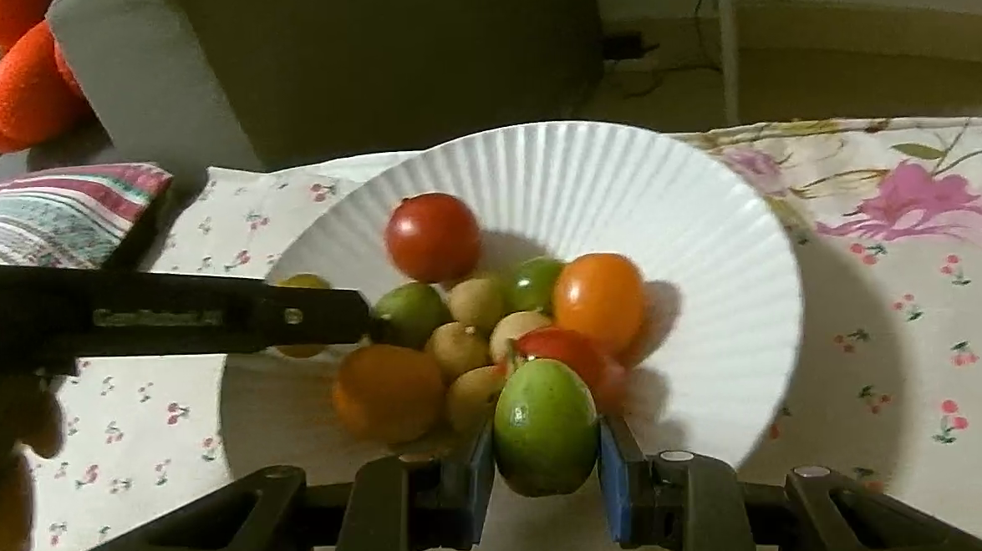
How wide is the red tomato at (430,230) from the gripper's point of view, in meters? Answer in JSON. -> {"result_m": 0.038}
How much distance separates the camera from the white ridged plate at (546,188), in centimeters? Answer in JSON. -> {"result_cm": 27.2}
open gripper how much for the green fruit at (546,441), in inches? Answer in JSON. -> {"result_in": 0.9}
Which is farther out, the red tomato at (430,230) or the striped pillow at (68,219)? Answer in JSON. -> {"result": "striped pillow"}
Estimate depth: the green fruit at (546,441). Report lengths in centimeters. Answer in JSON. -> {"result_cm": 12.9}
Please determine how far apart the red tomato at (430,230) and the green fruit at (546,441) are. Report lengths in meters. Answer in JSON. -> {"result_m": 0.129}
